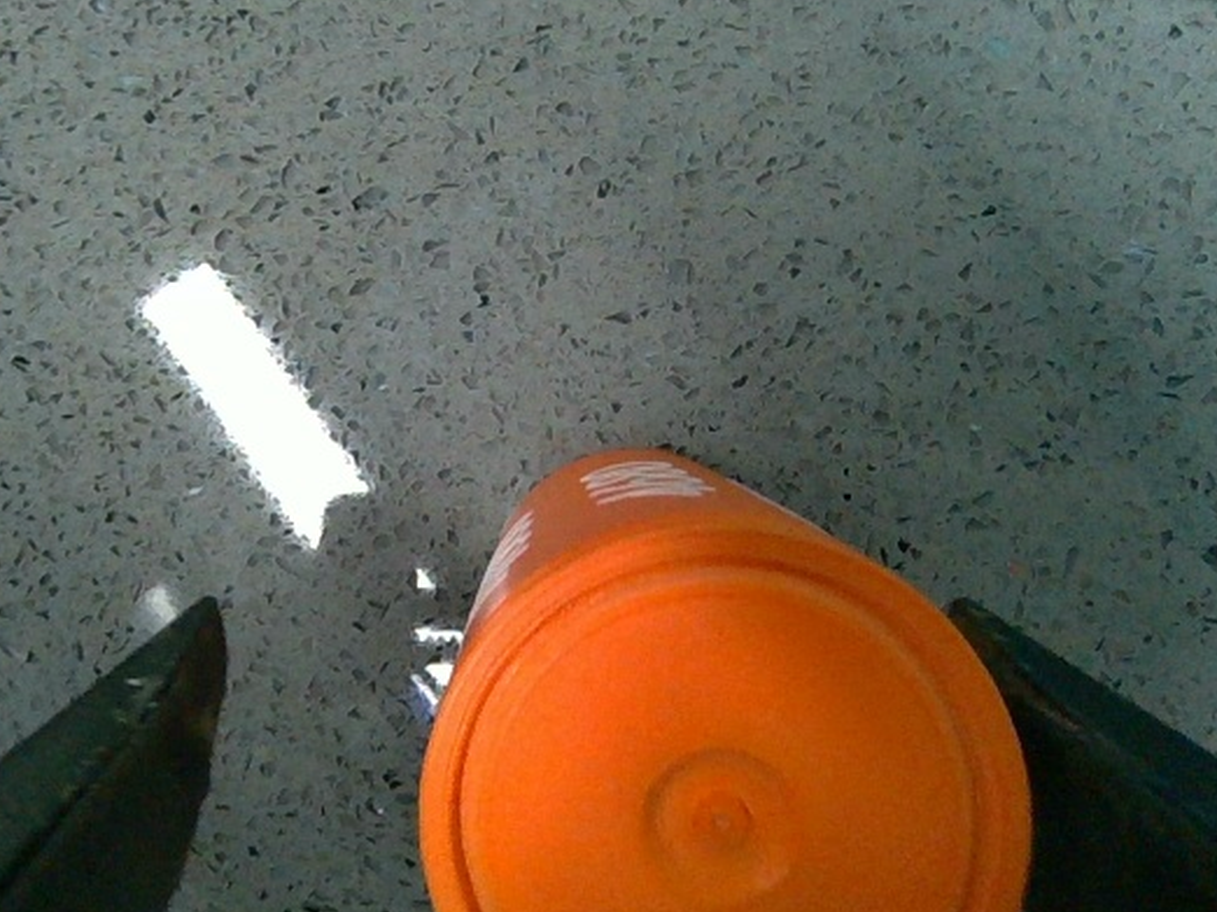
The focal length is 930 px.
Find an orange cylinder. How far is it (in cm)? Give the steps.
Pixel: (716, 742)
Endpoints: (441, 706), (1003, 706)
Apparent size = 1003 - 441 = 562 px
Real size: about 4.1 cm
Distance = focal length * real size / apparent size = 930 * 4.1 / 562 = 6.8 cm
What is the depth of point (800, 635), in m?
0.066
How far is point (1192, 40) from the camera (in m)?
0.140
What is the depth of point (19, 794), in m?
0.068
